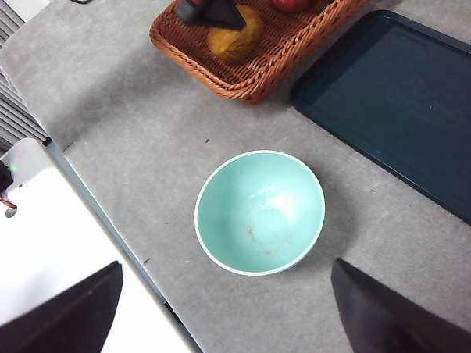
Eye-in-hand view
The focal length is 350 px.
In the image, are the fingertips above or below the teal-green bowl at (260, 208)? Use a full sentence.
In the image, the fingertips are below the teal-green bowl at (260, 208).
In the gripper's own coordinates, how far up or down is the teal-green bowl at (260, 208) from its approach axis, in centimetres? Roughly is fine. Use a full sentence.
The TCP, moving up or down in the end effector's frame to center on the teal-green bowl at (260, 208), needs to go 8 centimetres down.
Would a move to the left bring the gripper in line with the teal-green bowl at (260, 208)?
No
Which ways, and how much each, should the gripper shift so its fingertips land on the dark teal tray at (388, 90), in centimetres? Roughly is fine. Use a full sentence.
Along the gripper's own axes, the dark teal tray is offset from the fingertips by 17 centimetres to the right, 3 centimetres up and 29 centimetres forward.
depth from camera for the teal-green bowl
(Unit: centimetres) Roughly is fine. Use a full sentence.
The estimated depth of the teal-green bowl from the camera is 37 centimetres.
